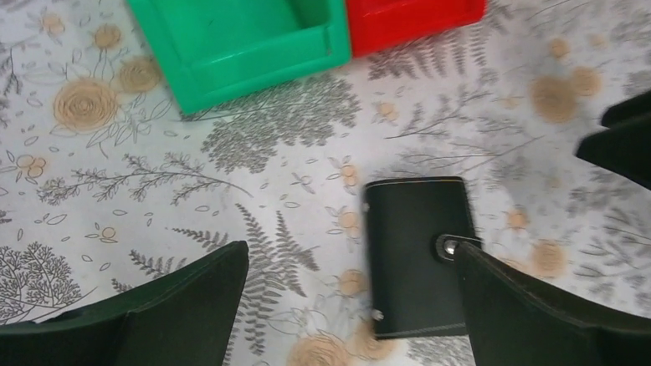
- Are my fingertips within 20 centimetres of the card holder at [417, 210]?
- yes
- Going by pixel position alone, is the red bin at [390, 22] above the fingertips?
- yes
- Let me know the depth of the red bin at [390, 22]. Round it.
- 25 centimetres
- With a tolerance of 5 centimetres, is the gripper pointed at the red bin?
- yes
